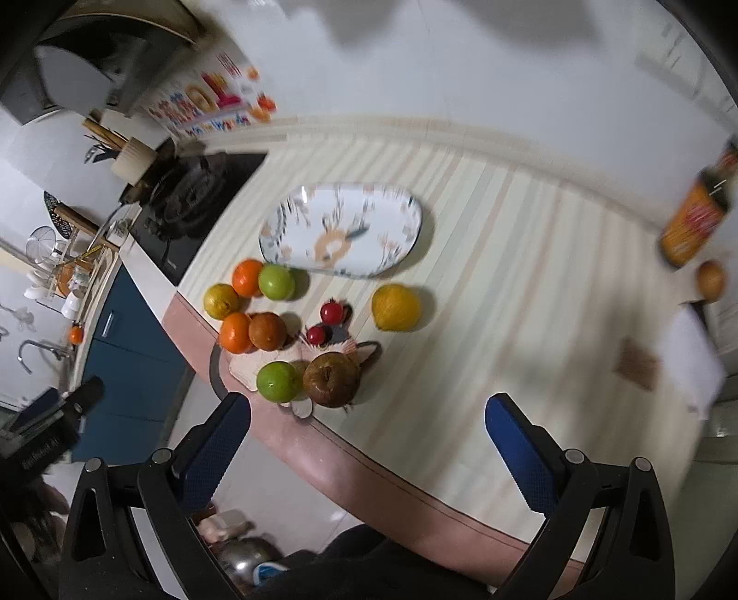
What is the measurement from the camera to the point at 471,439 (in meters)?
0.29

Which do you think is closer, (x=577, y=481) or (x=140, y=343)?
(x=577, y=481)

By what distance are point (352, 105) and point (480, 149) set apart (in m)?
0.25

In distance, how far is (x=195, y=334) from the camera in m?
0.49

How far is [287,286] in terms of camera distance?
398mm

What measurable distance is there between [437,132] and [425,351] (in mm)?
355

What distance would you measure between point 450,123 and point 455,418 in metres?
0.43

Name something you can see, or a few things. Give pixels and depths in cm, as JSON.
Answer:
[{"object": "yellow lemon-like fruit", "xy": [395, 307], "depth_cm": 32.1}, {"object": "orange", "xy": [235, 332], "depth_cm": 39.2}, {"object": "darker orange-brown fruit", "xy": [267, 330], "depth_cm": 37.3}, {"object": "green apple", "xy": [277, 382], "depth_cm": 34.4}, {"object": "pale mat", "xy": [248, 367], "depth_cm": 41.9}, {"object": "yellow citrus", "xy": [221, 301], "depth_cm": 41.9}]

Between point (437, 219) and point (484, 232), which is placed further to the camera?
point (437, 219)

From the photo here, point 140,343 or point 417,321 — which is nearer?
point 417,321

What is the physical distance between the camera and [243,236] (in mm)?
527

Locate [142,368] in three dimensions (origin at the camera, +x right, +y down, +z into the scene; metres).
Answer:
(-1.172, 0.287, 1.135)

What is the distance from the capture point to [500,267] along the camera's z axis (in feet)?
1.12

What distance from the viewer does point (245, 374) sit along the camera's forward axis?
0.42 meters

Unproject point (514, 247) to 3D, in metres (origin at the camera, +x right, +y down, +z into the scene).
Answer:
(0.199, -0.090, 0.345)

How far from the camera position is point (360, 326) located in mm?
381

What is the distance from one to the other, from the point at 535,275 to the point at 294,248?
36.8cm

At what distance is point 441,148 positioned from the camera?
16.74 inches
